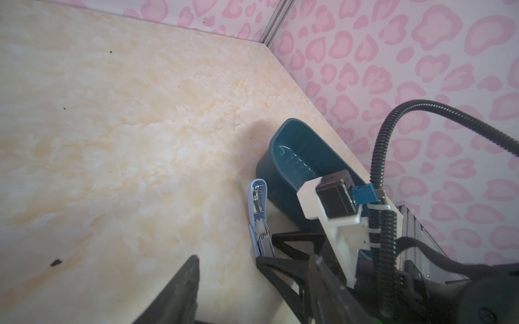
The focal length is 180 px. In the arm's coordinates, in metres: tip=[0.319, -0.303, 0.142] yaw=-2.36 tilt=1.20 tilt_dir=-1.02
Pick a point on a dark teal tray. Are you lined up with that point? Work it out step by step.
Dark teal tray: at (298, 159)
Spot straight below the gripper: (184, 292)
Offset right in the picture ~ 0.188 m
Offset up in the picture ~ 0.229 m
Picture right, in the arm's axes = (cos(yaw), sin(yaw)) = (cos(-2.36), sin(-2.36)) = (-0.710, -0.704)
Picture up, in the arm's axes = (-sin(yaw), cos(yaw)) = (0.704, -0.710)
Move = offset right * picture right + offset up * picture up = 0.188 * (-0.710, -0.704) + 0.229 * (0.704, -0.710) = (0.028, -0.295) m
Target = tip + move = (0.319, -0.303) + (0.028, -0.295) = (0.347, -0.598) m
Length of the move = sqrt(0.028**2 + (-0.295)**2) = 0.296 m
Lined up (within 0.02 m)? 0.296 >= 0.02, so no
